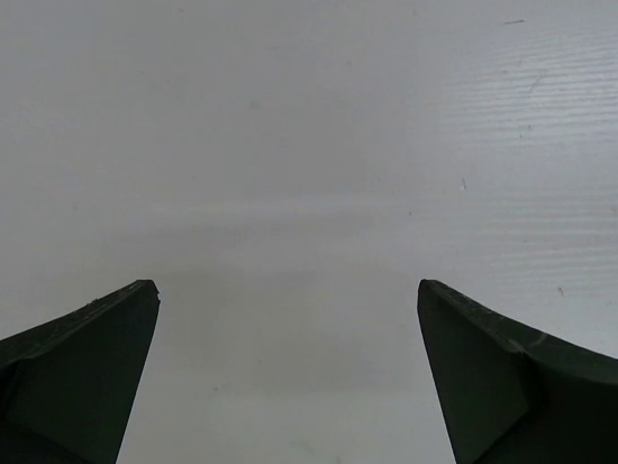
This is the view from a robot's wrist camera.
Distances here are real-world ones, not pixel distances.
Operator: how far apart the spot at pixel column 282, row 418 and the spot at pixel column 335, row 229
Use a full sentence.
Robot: Measured point to point, the spot at pixel column 282, row 418 and the spot at pixel column 335, row 229 are 13.6 cm apart.
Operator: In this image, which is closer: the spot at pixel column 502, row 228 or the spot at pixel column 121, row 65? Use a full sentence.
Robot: The nearer to the camera, of the spot at pixel column 502, row 228 and the spot at pixel column 121, row 65, is the spot at pixel column 502, row 228.
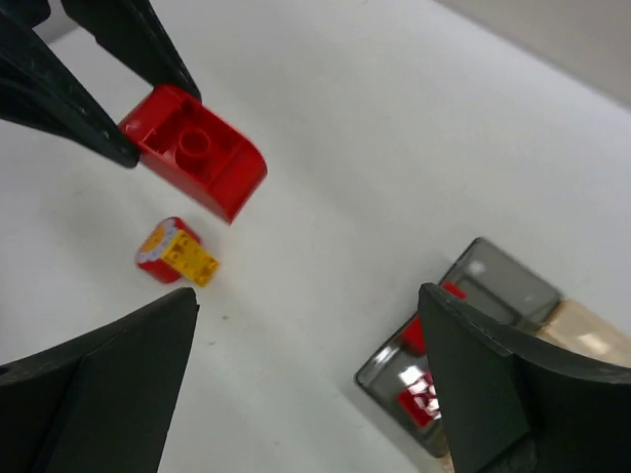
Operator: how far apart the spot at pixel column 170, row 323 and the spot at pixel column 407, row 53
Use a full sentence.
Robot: Measured point to point, the spot at pixel column 170, row 323 and the spot at pixel column 407, row 53 are 50.7 cm apart.
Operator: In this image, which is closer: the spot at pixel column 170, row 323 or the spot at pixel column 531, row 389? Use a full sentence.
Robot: The nearer to the camera, of the spot at pixel column 170, row 323 and the spot at pixel column 531, row 389, is the spot at pixel column 531, row 389.
